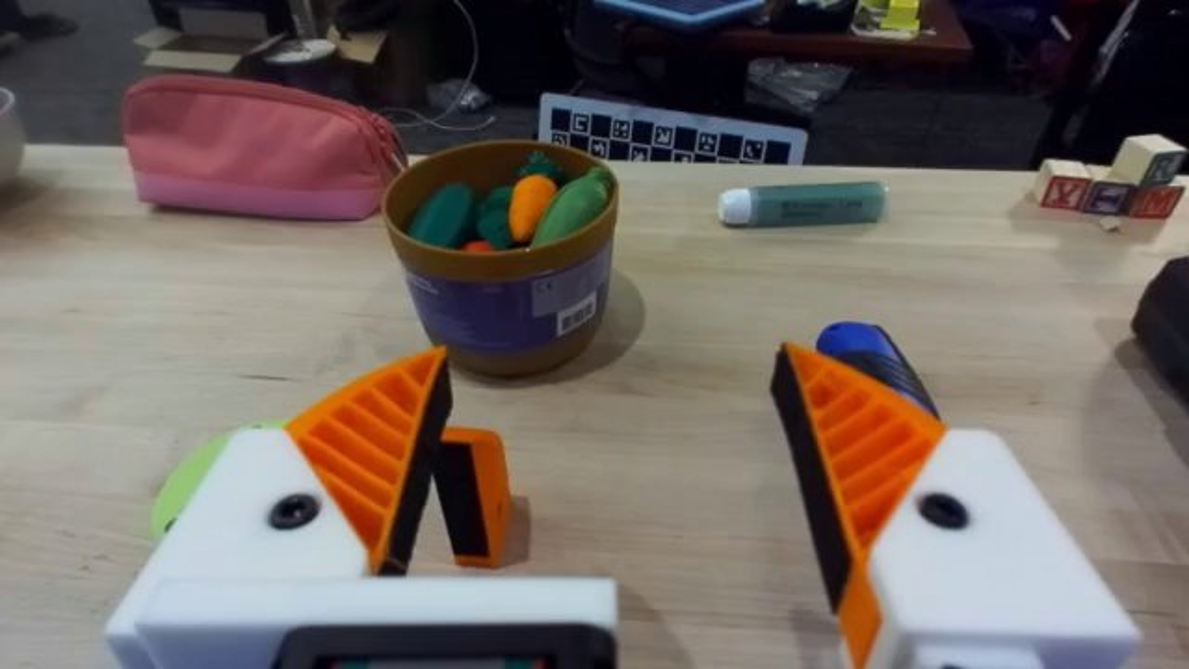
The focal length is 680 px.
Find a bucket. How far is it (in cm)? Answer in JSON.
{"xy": [509, 305], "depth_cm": 36.9}
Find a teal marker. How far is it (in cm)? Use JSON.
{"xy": [810, 203], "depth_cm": 54.7}
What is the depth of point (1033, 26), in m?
3.313
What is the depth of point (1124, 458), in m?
0.368
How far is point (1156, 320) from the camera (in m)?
0.415
